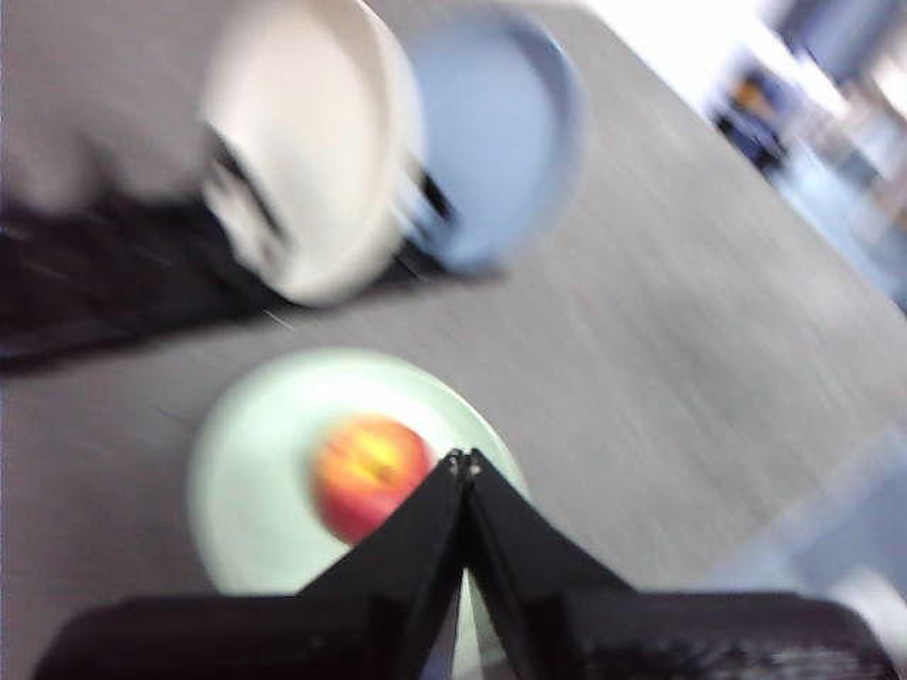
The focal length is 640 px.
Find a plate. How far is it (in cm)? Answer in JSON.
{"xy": [248, 466], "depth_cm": 39.8}
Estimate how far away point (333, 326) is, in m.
0.498
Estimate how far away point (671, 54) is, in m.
1.312
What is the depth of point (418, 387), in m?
0.465
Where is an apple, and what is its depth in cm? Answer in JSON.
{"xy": [364, 475], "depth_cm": 35.7}
